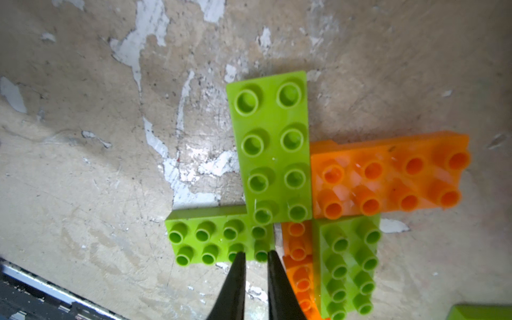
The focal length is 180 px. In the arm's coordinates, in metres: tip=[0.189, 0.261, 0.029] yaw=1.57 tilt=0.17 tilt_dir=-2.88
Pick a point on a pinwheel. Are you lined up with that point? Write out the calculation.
Pinwheel: at (277, 143)
Spot straight below the gripper: (256, 250)
Gap right in the image ≈ 0.009 m
Gap up in the image ≈ 0.059 m
Image right, in the arm's axes = (cos(yaw), sin(yaw)) = (cos(1.57), sin(1.57)) = (0.001, 1.000)
Image up, in the arm's axes = (-sin(yaw), cos(yaw)) = (-1.000, 0.001)
Move = gap right × image right + gap up × image up = 0.009 × (0.001, 1.000) + 0.059 × (-1.000, 0.001) = (-0.059, 0.009) m
Goal = tip + move = (0.189, 0.261) + (-0.059, 0.009) = (0.130, 0.270) m
Length of the move = √((-0.059)² + 0.009²) = 0.060 m
Lined up (within 0.02 m)? 0.060 ≥ 0.02, so no
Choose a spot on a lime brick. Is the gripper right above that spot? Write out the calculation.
Lime brick: at (210, 235)
Spot straight below the gripper: (256, 250)
Gap right in the image ≈ -0.026 m
Gap up in the image ≈ 0.008 m
Image right, in the arm's axes = (cos(yaw), sin(yaw)) = (cos(1.57), sin(1.57)) = (0.001, 1.000)
Image up, in the arm's axes = (-sin(yaw), cos(yaw)) = (-1.000, 0.001)
Move = gap right × image right + gap up × image up = -0.026 × (0.001, 1.000) + 0.008 × (-1.000, 0.001) = (-0.008, -0.026) m
Goal = tip + move = (0.189, 0.261) + (-0.008, -0.026) = (0.181, 0.235) m
Length of the move = √((-0.008)² + (-0.026)²) = 0.027 m
Lined up (within 0.02 m)? 0.027 ≥ 0.02, so no
